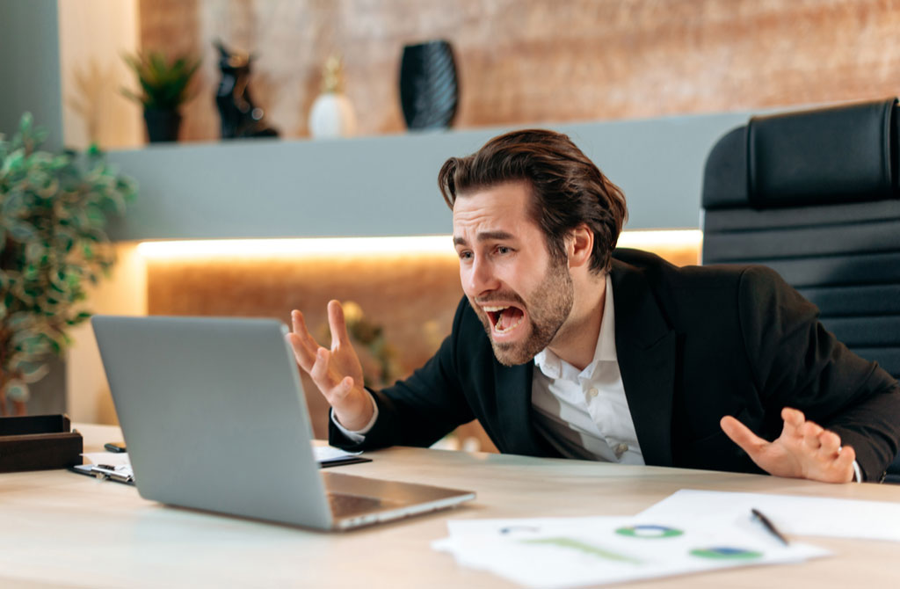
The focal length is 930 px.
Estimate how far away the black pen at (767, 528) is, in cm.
88.2
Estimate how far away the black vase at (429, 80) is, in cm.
297.3
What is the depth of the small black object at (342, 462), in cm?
131.9
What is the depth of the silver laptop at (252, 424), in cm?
94.8
